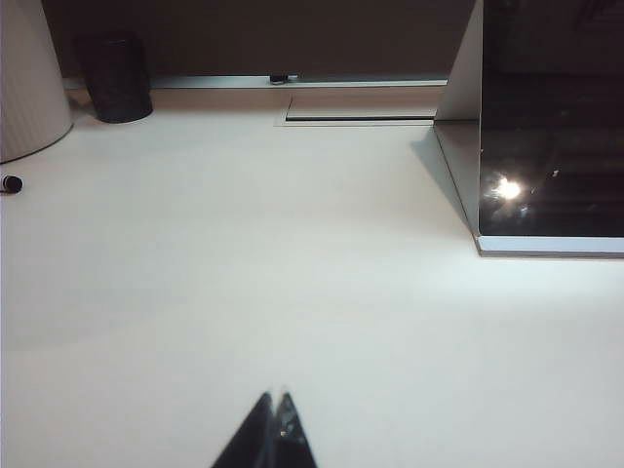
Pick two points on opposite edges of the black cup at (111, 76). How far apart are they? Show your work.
Real span: about 7.1 cm
Edges: (86, 82), (145, 70)
Apparent span = sqrt((145 - 86)^2 + (82 - 70)^2) = 60 px
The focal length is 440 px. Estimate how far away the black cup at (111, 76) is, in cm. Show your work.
Depth = focal length * real span / apparent span = 440 * 7.1 / 60 = 52.1 cm
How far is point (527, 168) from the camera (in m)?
0.344
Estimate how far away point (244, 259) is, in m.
0.336
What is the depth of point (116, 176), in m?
0.450
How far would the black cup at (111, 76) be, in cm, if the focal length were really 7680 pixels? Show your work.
Depth = focal length * real span / apparent span = 7680 * 7.1 / 60 = 908.8 cm
